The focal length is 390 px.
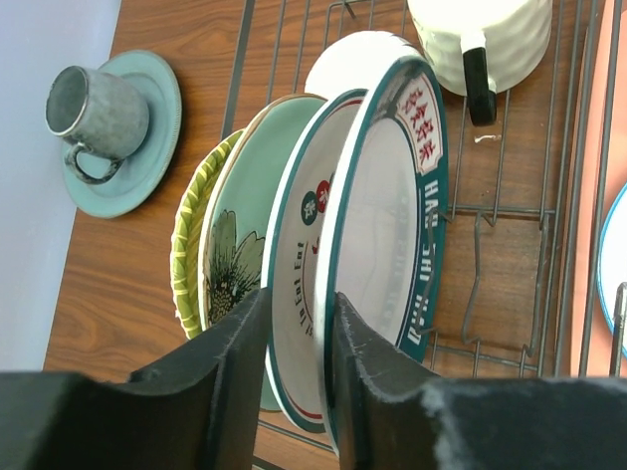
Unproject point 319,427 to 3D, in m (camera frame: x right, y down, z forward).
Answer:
(0.003, 0.089, 0.177)

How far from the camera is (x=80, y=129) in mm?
413

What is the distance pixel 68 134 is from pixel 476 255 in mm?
426

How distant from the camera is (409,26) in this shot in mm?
357

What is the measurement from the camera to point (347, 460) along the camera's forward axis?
0.086 meters

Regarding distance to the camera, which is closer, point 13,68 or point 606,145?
point 606,145

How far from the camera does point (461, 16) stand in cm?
22.7

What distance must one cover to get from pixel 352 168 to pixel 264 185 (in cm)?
8.2

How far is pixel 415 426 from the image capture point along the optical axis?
0.042 m

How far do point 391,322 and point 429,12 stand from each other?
19.3cm

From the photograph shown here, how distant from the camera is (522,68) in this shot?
0.266 metres

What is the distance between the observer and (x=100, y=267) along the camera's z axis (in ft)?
1.664

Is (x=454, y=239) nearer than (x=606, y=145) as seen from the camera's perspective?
No

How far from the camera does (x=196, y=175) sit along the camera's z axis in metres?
0.205

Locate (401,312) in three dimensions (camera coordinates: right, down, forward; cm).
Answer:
(5.7, 5.0, 25.0)

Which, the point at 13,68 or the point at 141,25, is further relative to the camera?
the point at 141,25

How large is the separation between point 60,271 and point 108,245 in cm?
11.1

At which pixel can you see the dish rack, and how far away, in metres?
(547,195), 0.287 metres
